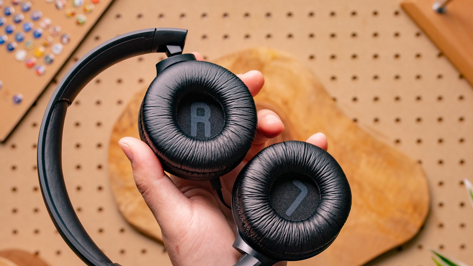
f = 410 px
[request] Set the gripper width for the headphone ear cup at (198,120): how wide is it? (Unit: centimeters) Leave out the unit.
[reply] 7.1
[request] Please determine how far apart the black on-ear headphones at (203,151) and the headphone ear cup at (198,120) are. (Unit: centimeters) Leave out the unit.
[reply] 2.6
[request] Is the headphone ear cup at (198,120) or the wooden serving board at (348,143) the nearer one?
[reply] headphone ear cup
